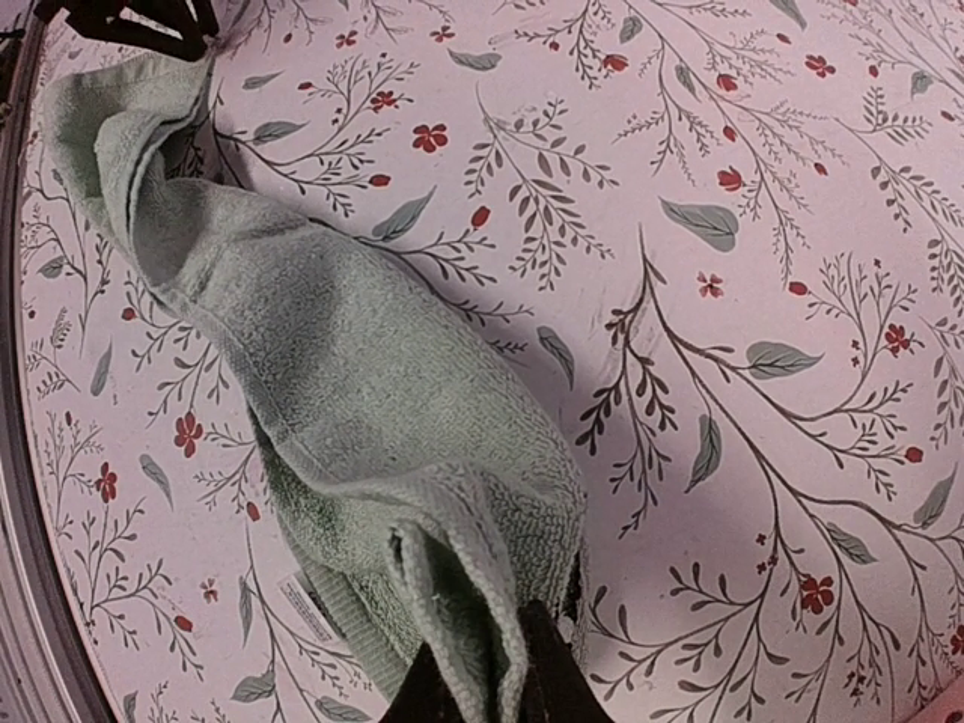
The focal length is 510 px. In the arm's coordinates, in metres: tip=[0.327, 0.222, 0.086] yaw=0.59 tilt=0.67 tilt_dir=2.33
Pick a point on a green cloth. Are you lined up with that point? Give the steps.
Green cloth: at (362, 392)
Where the gripper would land if lowered vertically: (509, 581)
Gap right in the picture ≈ -0.046 m
Gap up in the picture ≈ 0.056 m
Picture right, in the arm's axes = (cos(yaw), sin(yaw)) = (cos(0.59), sin(0.59)) = (0.831, 0.556)
Picture up, in the arm's axes = (-sin(yaw), cos(yaw)) = (-0.556, 0.831)
Move = gap right · picture right + gap up · picture up = -0.046 · (0.831, 0.556) + 0.056 · (-0.556, 0.831) = (-0.069, 0.021) m
Goal = tip + move = (0.327, 0.222) + (-0.069, 0.021) = (0.258, 0.243) m
Length of the move = √((-0.069)² + 0.021²) = 0.072 m
Lined up (within 0.02 m)? 0.072 ≥ 0.02, so no
